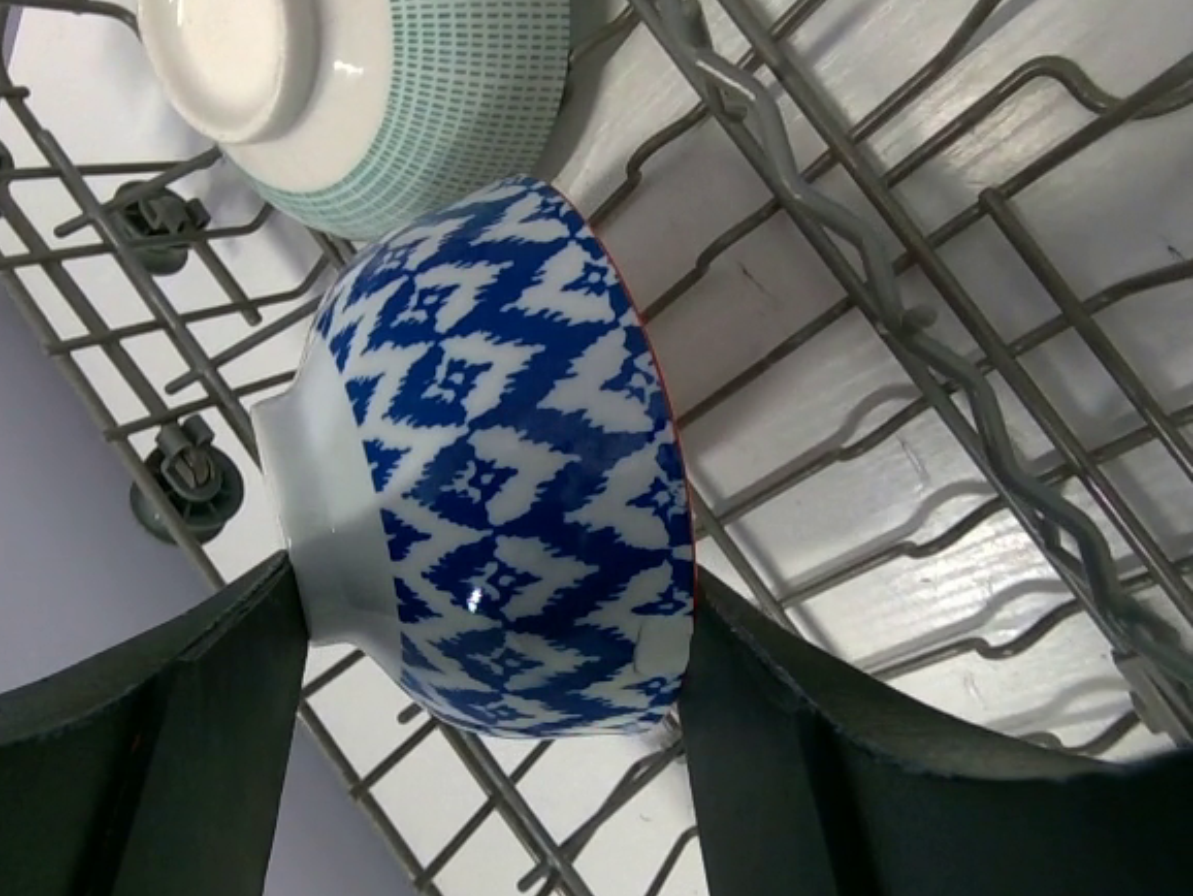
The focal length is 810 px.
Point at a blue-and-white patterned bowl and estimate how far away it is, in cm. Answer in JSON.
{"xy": [471, 449], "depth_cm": 11.5}
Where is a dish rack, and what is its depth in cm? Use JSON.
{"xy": [1066, 473], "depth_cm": 17.8}
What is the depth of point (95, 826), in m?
0.07
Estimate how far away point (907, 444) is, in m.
0.20
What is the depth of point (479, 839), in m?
0.36
